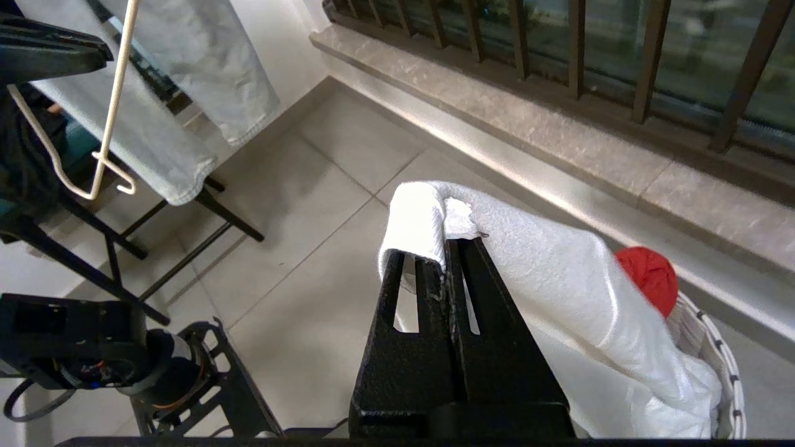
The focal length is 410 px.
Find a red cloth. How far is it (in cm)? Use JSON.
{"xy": [647, 266], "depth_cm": 51.4}
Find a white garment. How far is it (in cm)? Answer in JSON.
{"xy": [189, 31], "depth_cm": 79.2}
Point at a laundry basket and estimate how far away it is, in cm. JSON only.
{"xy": [699, 342], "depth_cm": 51.2}
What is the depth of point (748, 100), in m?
0.541
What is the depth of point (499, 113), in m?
0.895
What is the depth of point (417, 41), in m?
1.073
